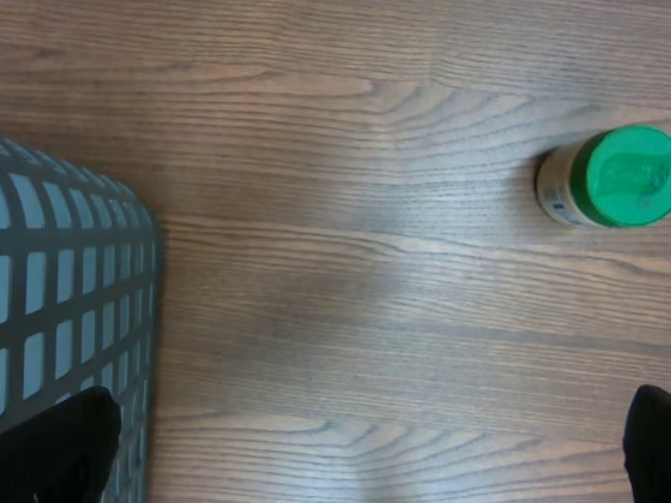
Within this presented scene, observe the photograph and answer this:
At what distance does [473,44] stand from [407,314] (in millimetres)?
226

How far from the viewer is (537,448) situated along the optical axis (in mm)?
387

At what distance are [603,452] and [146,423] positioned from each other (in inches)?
15.22

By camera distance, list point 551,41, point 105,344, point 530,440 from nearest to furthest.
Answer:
point 105,344
point 551,41
point 530,440

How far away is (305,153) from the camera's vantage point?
377 mm

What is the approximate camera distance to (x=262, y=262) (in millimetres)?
386

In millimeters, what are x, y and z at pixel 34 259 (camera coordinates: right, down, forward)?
(-126, 3, 198)

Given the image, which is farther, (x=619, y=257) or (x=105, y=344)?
(x=619, y=257)

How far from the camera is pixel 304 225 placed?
1.252ft

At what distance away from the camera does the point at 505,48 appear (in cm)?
36.2

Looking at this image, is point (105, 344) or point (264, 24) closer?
point (105, 344)

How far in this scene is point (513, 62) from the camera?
36.2cm

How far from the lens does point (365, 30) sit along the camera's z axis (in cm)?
36.7

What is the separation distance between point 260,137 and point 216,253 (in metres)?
0.102

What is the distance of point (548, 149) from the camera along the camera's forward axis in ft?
1.201

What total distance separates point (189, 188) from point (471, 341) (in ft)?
0.874

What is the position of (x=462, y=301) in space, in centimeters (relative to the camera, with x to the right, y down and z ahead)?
(10.7, 4.2, 38.0)

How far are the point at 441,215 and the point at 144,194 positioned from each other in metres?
0.245

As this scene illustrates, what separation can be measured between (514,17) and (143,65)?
30.3 cm

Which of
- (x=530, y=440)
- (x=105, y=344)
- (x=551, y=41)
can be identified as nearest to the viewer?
(x=105, y=344)

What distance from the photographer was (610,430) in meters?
0.382

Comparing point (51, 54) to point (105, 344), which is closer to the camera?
point (105, 344)

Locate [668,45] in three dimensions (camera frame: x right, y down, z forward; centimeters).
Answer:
(27.1, -16.7, 35.5)
